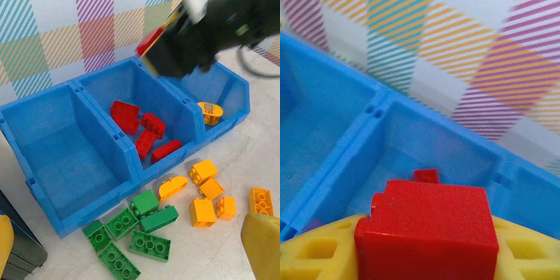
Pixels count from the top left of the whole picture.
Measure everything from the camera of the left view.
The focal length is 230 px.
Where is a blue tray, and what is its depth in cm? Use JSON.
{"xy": [28, 116], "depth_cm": 44.2}
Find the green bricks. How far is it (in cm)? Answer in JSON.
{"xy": [150, 247], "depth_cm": 36.8}
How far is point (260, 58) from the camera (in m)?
0.730
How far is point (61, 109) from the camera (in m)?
0.478
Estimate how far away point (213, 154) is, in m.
0.495
